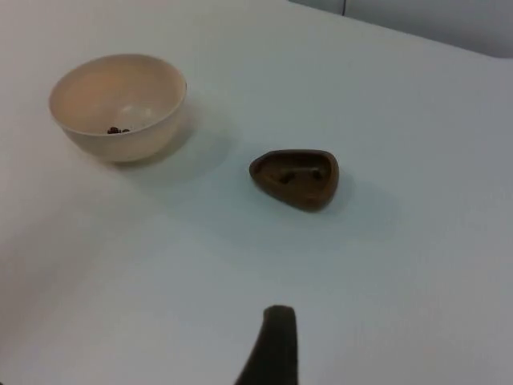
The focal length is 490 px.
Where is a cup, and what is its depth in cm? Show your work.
Pixel: (296, 177)
Edge pixels: (252, 180), (338, 180)
Size in the image = 338 - 252 = 86 px
Physical size ≈ 9.0 cm
Depth = focal length * physical size / size in the image = 490 * 9.0 / 86 = 51.3 cm
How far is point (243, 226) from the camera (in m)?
0.495
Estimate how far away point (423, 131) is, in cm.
58.4
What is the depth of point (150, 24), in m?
0.758
